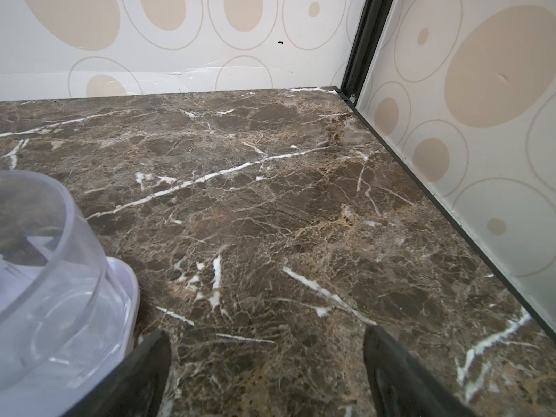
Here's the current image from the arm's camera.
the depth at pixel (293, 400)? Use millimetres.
140 millimetres from the camera.
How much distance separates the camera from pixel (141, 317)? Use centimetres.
15.8 centimetres, roughly.
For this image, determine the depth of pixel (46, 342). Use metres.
Somewhere near 0.100 metres.
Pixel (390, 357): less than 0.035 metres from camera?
No.
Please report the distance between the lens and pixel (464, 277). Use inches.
Depth: 8.1 inches.
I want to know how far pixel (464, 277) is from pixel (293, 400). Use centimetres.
Just about 17.0 centimetres.
